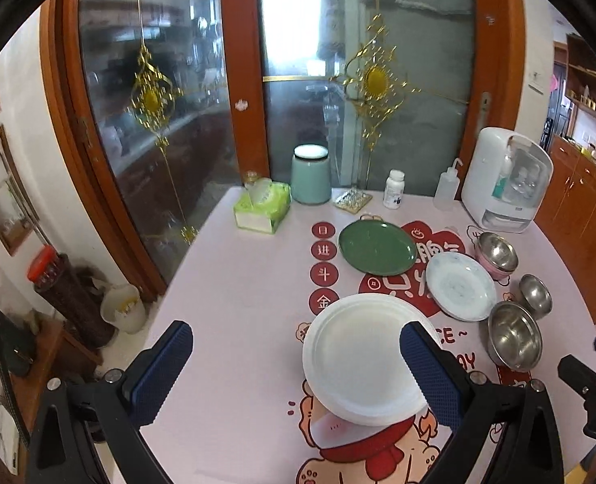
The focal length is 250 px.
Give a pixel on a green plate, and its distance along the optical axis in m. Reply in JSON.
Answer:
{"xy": [377, 247], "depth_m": 0.528}

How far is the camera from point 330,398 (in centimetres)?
29.6

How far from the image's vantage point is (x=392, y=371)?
0.328 m

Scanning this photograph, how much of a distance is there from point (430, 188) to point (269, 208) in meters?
0.550

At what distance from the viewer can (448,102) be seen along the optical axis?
1.777 ft

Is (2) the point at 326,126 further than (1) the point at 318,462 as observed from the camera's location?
Yes

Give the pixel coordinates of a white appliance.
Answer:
(505, 180)

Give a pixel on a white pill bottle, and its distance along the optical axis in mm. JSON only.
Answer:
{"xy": [394, 189], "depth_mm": 612}

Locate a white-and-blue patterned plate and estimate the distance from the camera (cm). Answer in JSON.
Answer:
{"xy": [461, 286], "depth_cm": 43.7}

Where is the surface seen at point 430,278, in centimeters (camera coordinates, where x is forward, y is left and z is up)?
(44.3, -26.3, -7.0)

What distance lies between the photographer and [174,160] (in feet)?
2.500

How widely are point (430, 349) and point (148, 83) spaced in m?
0.897

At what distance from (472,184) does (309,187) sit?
491 millimetres

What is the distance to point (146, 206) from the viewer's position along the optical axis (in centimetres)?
91.0

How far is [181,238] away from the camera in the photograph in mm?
1013

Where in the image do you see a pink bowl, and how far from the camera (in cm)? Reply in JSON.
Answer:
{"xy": [497, 256], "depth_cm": 45.3}

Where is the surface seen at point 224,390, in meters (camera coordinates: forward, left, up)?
(0.312, 0.109, -0.221)

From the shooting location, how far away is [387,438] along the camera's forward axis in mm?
249

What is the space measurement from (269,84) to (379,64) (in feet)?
0.988

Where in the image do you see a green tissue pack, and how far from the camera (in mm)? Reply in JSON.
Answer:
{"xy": [261, 209], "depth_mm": 554}

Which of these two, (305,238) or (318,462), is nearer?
(318,462)

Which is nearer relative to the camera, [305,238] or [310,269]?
[310,269]

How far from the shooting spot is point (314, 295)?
0.446 m
